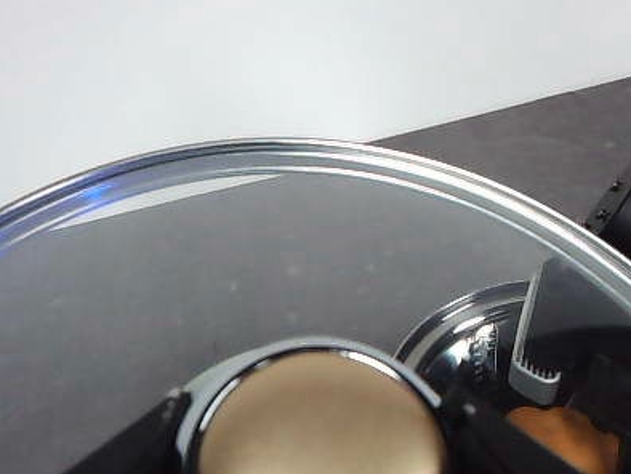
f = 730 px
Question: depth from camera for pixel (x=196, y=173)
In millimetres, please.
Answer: Its depth is about 208 mm.

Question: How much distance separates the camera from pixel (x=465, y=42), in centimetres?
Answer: I'd estimate 86.1 cm.

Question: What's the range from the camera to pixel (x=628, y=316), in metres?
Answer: It's 0.215 m away.

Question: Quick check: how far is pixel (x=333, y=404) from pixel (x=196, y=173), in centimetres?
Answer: Around 11.3 cm.

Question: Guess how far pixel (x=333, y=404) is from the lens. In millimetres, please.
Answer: That's 110 mm.

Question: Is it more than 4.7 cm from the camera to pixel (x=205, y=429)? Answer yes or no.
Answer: Yes

